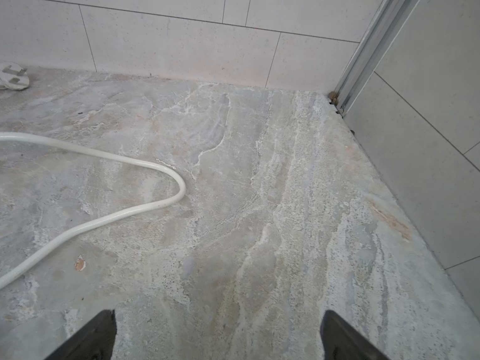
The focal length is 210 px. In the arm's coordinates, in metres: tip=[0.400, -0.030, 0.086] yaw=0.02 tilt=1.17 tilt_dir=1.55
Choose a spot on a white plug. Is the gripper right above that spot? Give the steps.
White plug: pixel (9, 76)
Spot straight below the gripper: (203, 346)
Gap right in the image ≈ -0.297 m
Gap up in the image ≈ 0.299 m
Image right, in the arm's axes = (cos(yaw), sin(yaw)) = (cos(0.02), sin(0.02)) = (1.000, 0.020)
Image up, in the arm's axes = (-sin(yaw), cos(yaw)) = (-0.020, 1.000)
Move = gap right * image right + gap up * image up = -0.297 * (1.000, 0.020) + 0.299 * (-0.020, 1.000) = (-0.303, 0.293) m
Target = tip + move = (0.400, -0.030) + (-0.303, 0.293) = (0.097, 0.263) m
Distance to move = sqrt((-0.303)^2 + 0.293^2) = 0.421 m
Lined up (within 0.02 m)? 0.421 >= 0.02, so no
